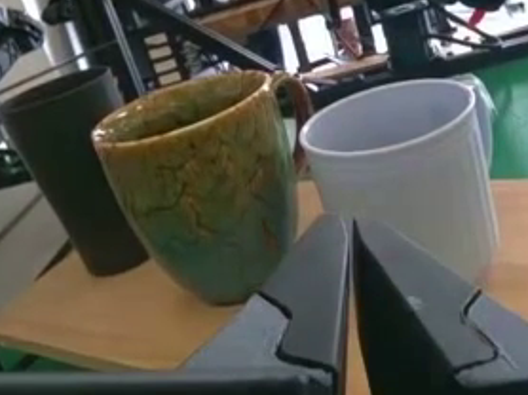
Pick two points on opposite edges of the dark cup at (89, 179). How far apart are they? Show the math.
Physical span ≈ 14.1 cm
Edge pixels: (50, 82), (125, 269)
Span in pixels = √((125 − 50)² + (269 − 82)²) = 201 px
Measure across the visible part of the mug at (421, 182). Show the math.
Physical span ≈ 8.3 cm
Edge pixels: (318, 189), (489, 178)
Span in pixels = √((489 − 318)² + (189 − 178)²) = 171 px
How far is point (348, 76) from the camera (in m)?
0.848
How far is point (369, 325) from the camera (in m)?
0.092
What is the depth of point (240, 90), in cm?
37.1
